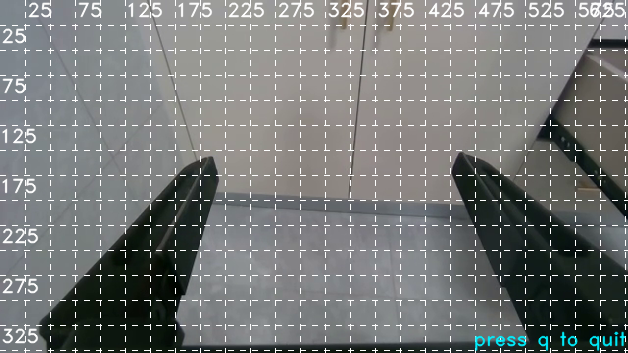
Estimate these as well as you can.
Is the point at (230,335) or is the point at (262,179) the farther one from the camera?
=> The point at (262,179).
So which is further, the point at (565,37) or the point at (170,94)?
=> The point at (170,94).
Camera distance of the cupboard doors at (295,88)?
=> 26.5 inches.
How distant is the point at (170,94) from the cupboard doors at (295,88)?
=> 10.8 inches.
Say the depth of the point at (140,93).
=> 24.2 inches.
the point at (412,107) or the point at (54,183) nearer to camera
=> The point at (54,183).
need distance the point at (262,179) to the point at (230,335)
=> 15.2 inches.
